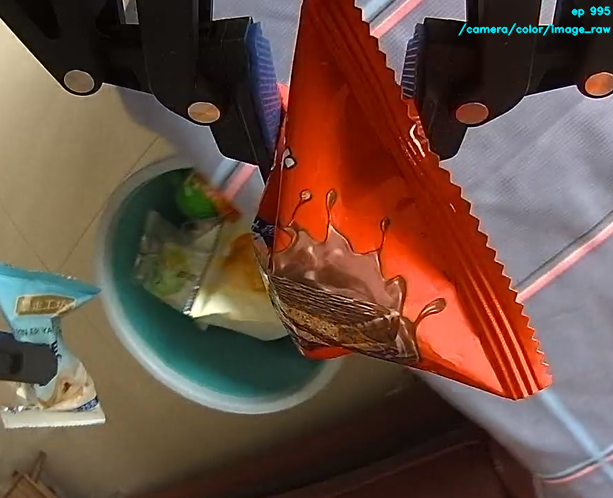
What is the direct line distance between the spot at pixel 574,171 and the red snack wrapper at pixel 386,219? Measured in 3D, the distance from the spot at pixel 574,171 to the red snack wrapper at pixel 386,219 is 15.0 centimetres.
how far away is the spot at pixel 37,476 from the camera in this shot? The camera depth at the spot at pixel 37,476 is 136.1 centimetres.
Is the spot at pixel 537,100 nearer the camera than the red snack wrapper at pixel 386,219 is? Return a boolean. false
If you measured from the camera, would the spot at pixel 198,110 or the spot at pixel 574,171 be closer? Looking at the spot at pixel 198,110 and the spot at pixel 574,171, the camera sits closer to the spot at pixel 198,110.
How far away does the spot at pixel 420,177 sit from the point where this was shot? As far as I can tell, the spot at pixel 420,177 is 7.6 centimetres from the camera.
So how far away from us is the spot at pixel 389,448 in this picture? The spot at pixel 389,448 has a depth from the camera of 54.9 centimetres.
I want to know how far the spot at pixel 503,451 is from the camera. Measured from the camera, the spot at pixel 503,451 is 38.8 centimetres away.
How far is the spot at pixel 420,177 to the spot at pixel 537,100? The actual distance between the spot at pixel 420,177 and the spot at pixel 537,100 is close to 13.5 centimetres.
